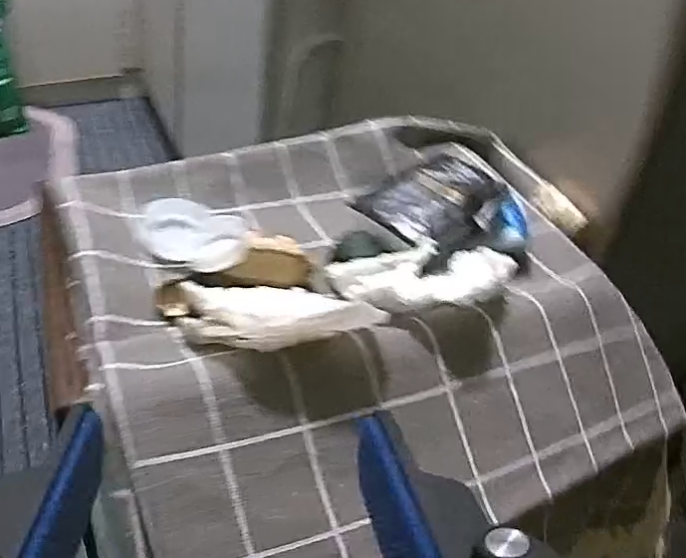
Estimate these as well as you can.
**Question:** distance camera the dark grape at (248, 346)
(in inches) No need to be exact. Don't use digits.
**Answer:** Dark grape not visible

**Question:** Depth-wise, the surface at (15, 32) or the black packet at (430, 198): which comes first?
**Answer:** The black packet at (430, 198)

**Question:** I'd like the distance from the camera to the blue wrapper at (511, 214). (in inches) No need to be exact. Don't use digits.
**Answer:** Thirteen inches

**Question:** Find the grey checked cloth and give the pixel.
**Answer:** (332, 403)

**Question:** Which one is farther, camera-wise: the surface at (351, 535) or the surface at (619, 313)?
**Answer:** The surface at (619, 313)

